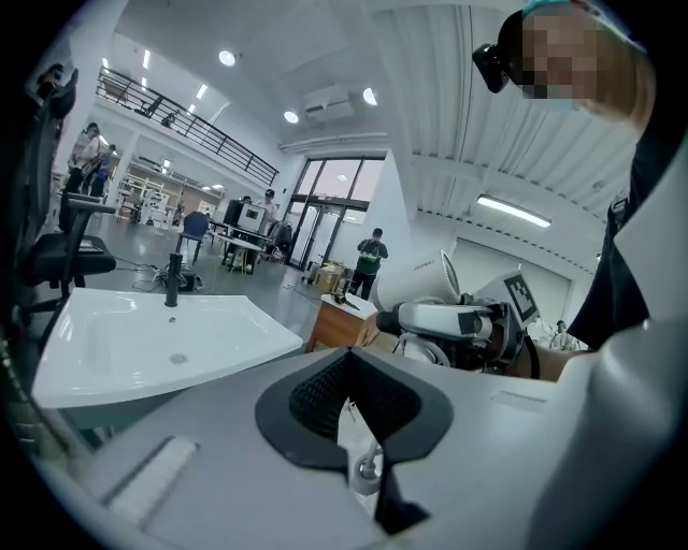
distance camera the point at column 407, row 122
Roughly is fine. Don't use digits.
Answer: One hundred thirty-four centimetres.
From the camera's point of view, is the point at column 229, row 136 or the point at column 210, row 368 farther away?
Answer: The point at column 229, row 136.
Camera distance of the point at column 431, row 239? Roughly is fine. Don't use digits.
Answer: Three hundred forty-one centimetres.
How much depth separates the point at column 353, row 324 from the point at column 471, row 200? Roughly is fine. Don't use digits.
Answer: One hundred six centimetres.
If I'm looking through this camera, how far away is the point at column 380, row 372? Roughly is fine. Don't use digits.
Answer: Eight centimetres.
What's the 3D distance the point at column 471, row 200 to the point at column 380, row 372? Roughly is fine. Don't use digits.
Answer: Three hundred twenty-seven centimetres.
